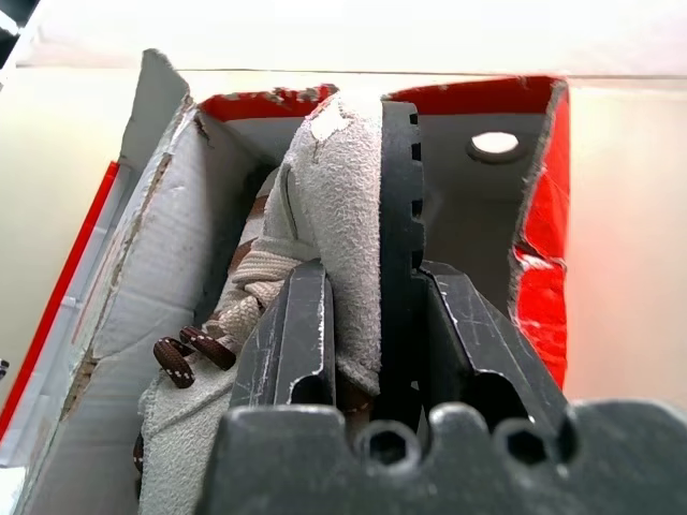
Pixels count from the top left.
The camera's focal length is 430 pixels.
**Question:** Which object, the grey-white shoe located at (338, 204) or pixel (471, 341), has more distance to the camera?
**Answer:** The grey-white shoe located at (338, 204) is farther.

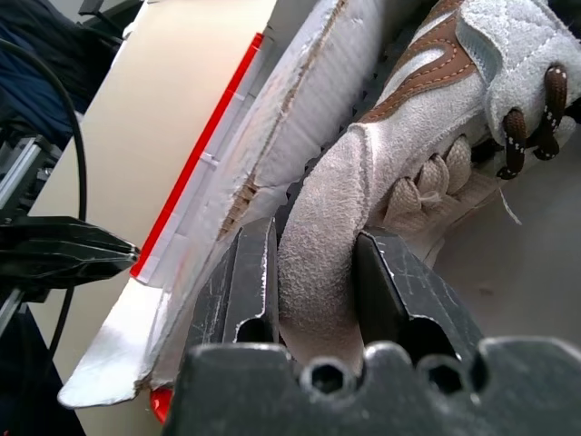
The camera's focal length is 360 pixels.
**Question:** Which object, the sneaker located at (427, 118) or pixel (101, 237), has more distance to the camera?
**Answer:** Pixel (101, 237) is farther.

